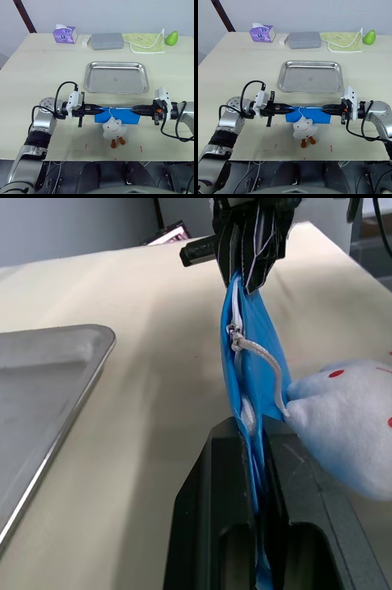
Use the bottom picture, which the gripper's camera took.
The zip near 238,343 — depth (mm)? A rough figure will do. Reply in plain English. The zip near 238,343 lies at roughly 95 millimeters from the camera.
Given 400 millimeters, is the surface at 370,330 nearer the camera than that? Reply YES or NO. YES
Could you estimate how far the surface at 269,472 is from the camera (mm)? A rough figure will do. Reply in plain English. Measured from the camera, the surface at 269,472 is 68 millimeters away.
